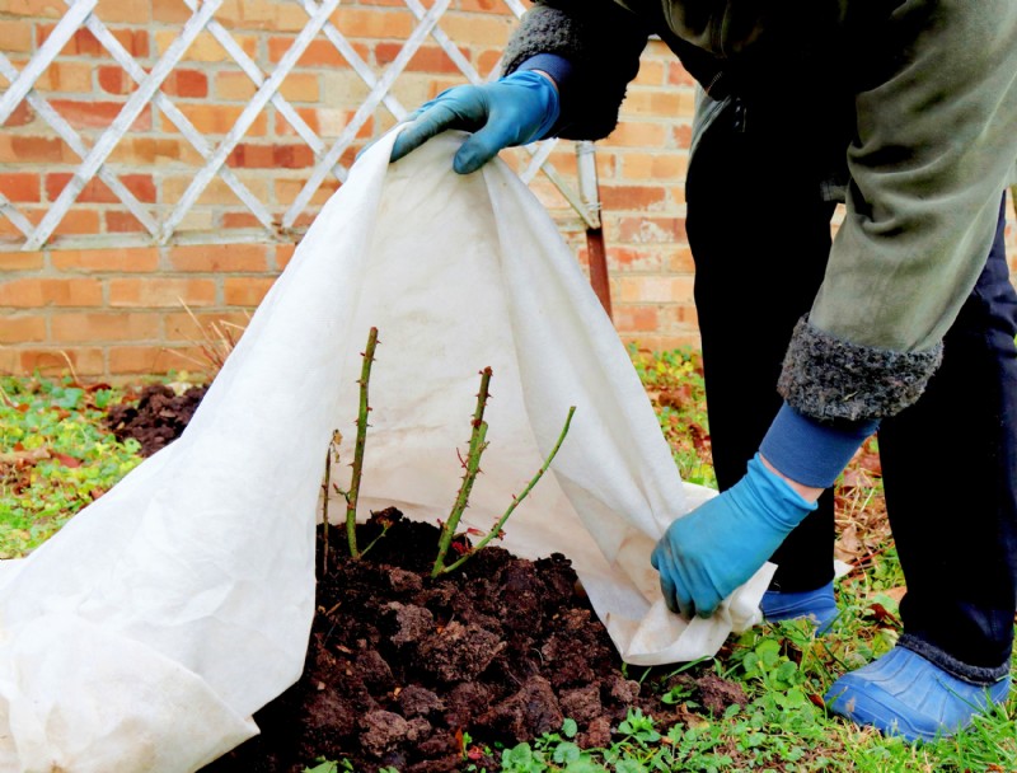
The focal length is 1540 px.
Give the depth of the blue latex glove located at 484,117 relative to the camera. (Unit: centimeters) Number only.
177
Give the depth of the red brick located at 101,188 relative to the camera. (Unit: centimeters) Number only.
290
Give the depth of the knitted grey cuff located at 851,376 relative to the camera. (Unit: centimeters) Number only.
157
